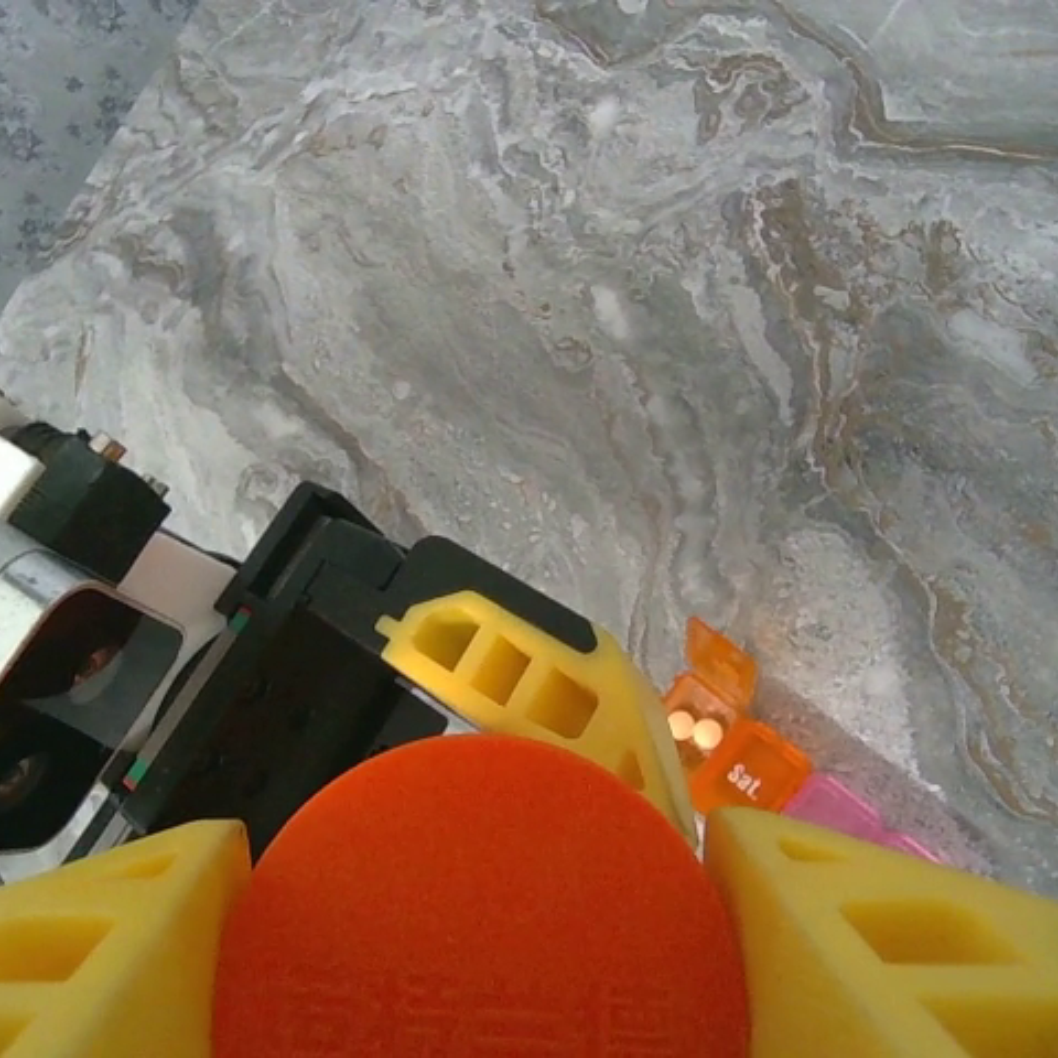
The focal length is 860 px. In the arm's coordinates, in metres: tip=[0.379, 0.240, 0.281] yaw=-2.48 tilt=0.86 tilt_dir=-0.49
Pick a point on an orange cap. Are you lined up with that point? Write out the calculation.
Orange cap: at (486, 904)
Spot straight below the gripper: (475, 855)
Error right in the image ≈ 0.008 m
Error up in the image ≈ -0.003 m
Image right, in the arm's axes = (cos(yaw), sin(yaw)) = (cos(-2.48), sin(-2.48)) = (-0.789, -0.614)
Image up, in the arm's axes = (-sin(yaw), cos(yaw)) = (0.614, -0.789)
Move = error right · image right + error up · image up = 0.008 · (-0.789, -0.614) + (-0.003) · (0.614, -0.789) = (-0.008, -0.003) m
Target = tip + move = (0.379, 0.240) + (-0.008, -0.003) = (0.371, 0.237) m
Length of the move = √((-0.008)² + (-0.003)²) = 0.009 m
Lined up (within 0.02 m)? 0.009 < 0.02, so yes
